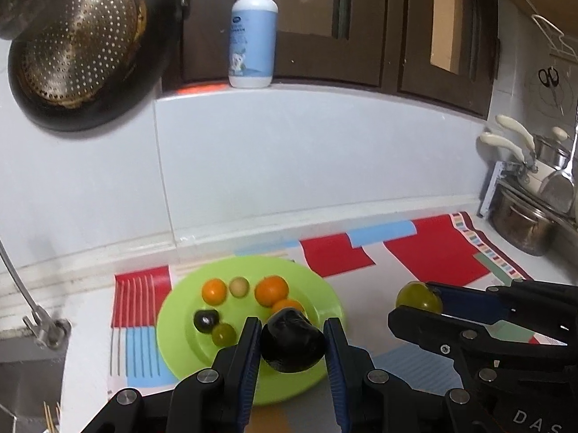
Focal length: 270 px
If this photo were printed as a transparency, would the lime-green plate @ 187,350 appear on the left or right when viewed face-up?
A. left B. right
A.
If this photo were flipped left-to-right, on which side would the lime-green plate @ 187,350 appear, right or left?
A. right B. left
A.
